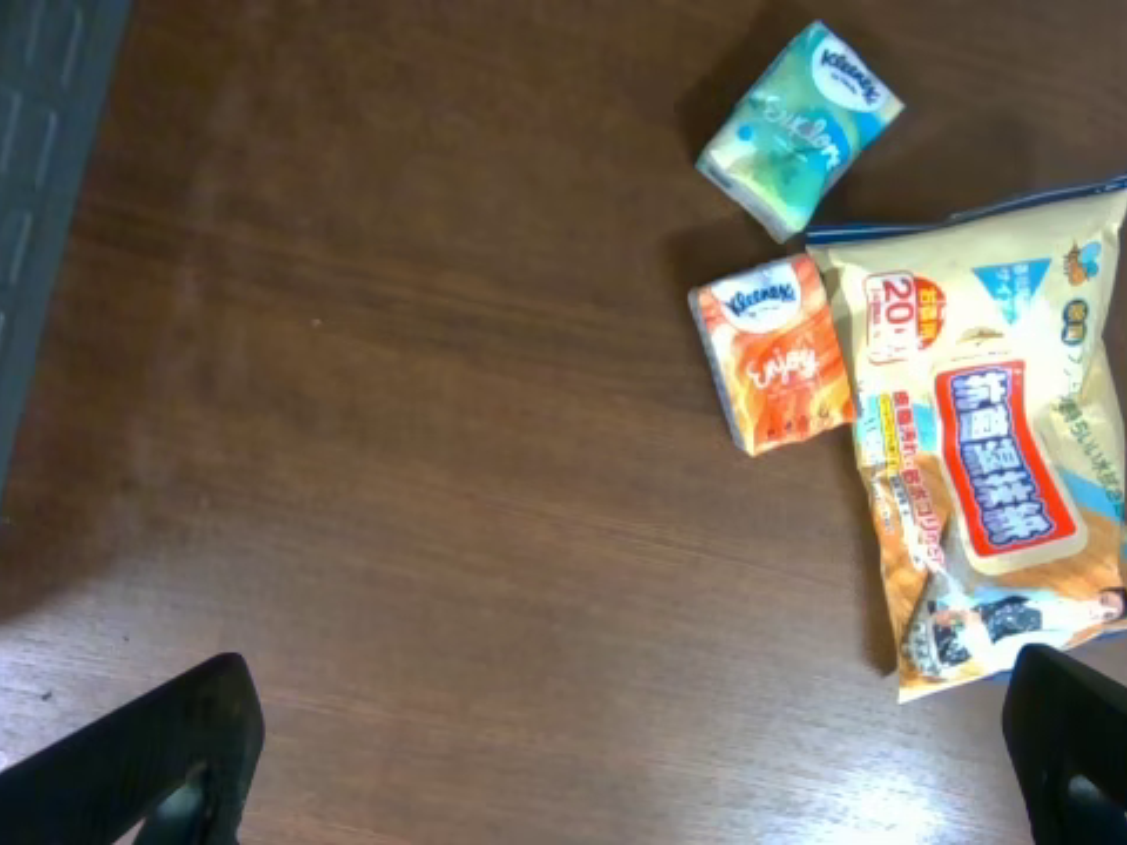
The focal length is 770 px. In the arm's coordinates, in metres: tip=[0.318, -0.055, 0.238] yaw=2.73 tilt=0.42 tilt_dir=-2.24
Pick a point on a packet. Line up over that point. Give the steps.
Packet: at (815, 109)
Spot straight below the gripper: (574, 468)
Offset right in the picture ≈ 0.098 m
Offset up in the picture ≈ 0.153 m
Picture right, in the arm's axes = (cos(yaw), sin(yaw)) = (cos(2.73), sin(2.73)) = (-0.916, 0.400)
Picture up, in the arm's axes = (-sin(yaw), cos(yaw)) = (-0.400, -0.916)
Move = offset right · picture right + offset up · picture up = 0.098 · (-0.916, 0.400) + 0.153 · (-0.400, -0.916) = (-0.151, -0.101) m
New position = tip + move = (0.318, -0.055) + (-0.151, -0.101) = (0.167, -0.156) m
Length of the move = √((-0.151)² + (-0.101)²) = 0.182 m
Already lined up (within 0.02 m)? 0.182 ≥ 0.02, so no
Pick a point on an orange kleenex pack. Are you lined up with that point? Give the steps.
Orange kleenex pack: at (764, 320)
Spot straight below the gripper: (574, 468)
Offset right in the picture ≈ 0.078 m
Offset up in the picture ≈ 0.066 m
Picture right, in the arm's axes = (cos(yaw), sin(yaw)) = (cos(2.73), sin(2.73)) = (-0.916, 0.400)
Picture up, in the arm's axes = (-sin(yaw), cos(yaw)) = (-0.400, -0.916)
Move = offset right · picture right + offset up · picture up = 0.078 · (-0.916, 0.400) + 0.066 · (-0.400, -0.916) = (-0.098, -0.029) m
New position = tip + move = (0.318, -0.055) + (-0.098, -0.029) = (0.220, -0.084) m
Length of the move = √((-0.098)² + (-0.029)²) = 0.102 m
Lined up (within 0.02 m)? 0.102 ≥ 0.02, so no
